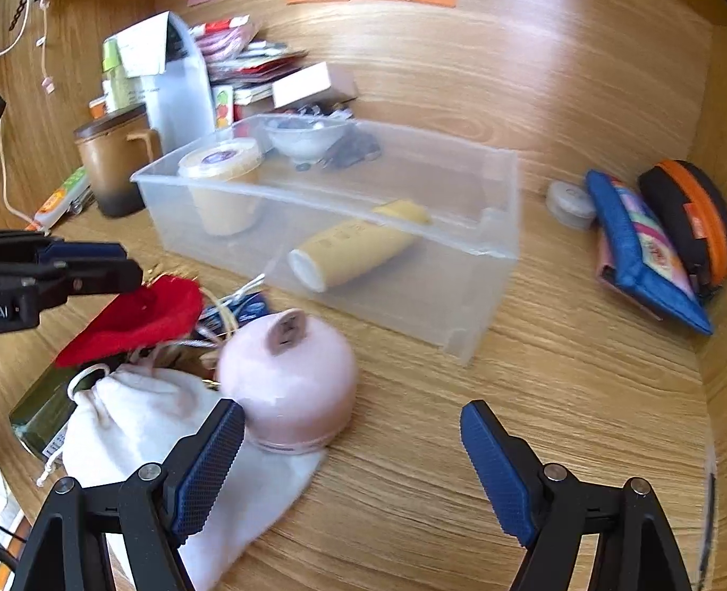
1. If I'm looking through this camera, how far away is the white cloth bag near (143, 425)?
9.8 cm
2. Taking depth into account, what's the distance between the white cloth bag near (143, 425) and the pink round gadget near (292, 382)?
6.3 cm
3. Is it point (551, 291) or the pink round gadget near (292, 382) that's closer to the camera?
the pink round gadget near (292, 382)
